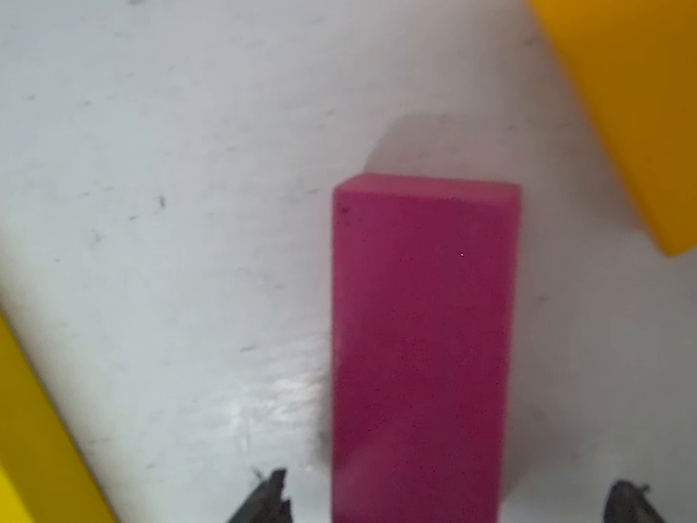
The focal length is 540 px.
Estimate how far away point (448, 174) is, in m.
0.093
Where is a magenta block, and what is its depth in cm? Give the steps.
Location: (423, 300)
Edges: (334, 365), (506, 377)
Size in pixels = sqrt((506 - 334)^2 + (377 - 365)^2) = 172 px
True size: about 2.7 cm
Depth = focal length * true size / size in pixels = 540 * 2.7 / 172 = 8.5 cm
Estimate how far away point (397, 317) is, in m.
0.082
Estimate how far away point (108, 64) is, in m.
0.095
